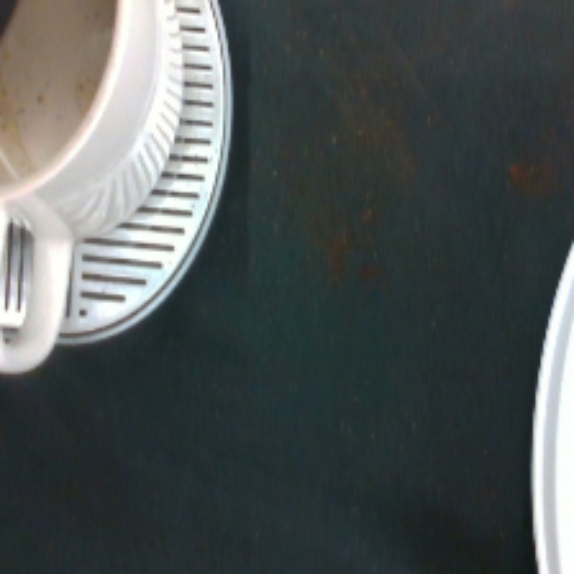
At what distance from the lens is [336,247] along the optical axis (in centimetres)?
32.0

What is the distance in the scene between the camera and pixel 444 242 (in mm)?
321

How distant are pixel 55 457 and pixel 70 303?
0.185 feet

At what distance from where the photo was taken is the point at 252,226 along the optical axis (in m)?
0.32

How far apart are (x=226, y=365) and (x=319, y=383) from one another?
47 millimetres

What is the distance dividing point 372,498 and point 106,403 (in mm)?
137

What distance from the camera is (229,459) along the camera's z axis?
1.038 ft

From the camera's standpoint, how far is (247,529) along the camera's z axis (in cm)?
31.6

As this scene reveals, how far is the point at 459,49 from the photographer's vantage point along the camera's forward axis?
0.32 m

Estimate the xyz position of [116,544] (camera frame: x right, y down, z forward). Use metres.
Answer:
(-0.089, 0.085, 0.314)

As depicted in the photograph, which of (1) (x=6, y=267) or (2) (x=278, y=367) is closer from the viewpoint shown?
(1) (x=6, y=267)

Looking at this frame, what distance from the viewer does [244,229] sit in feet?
1.05

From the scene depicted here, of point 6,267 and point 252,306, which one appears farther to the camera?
point 252,306

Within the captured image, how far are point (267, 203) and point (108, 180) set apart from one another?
96 millimetres

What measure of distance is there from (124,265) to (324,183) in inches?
4.03

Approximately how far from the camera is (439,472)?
31.8 centimetres

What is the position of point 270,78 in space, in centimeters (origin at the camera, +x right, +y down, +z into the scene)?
(-1.3, -7.1, 32.2)

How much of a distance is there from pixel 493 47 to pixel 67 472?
10.11 inches

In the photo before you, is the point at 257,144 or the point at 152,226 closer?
the point at 152,226

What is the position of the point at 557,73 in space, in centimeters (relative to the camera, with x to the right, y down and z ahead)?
(13.3, -7.3, 32.4)

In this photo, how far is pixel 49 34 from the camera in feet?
0.95
